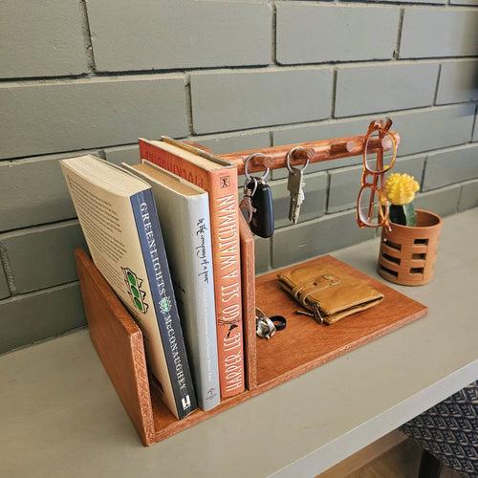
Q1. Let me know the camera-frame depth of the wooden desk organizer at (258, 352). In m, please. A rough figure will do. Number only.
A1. 0.69

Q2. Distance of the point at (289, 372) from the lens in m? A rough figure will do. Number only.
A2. 0.66

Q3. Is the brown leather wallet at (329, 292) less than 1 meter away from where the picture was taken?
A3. yes

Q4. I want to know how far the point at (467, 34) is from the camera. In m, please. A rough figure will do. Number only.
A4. 0.96

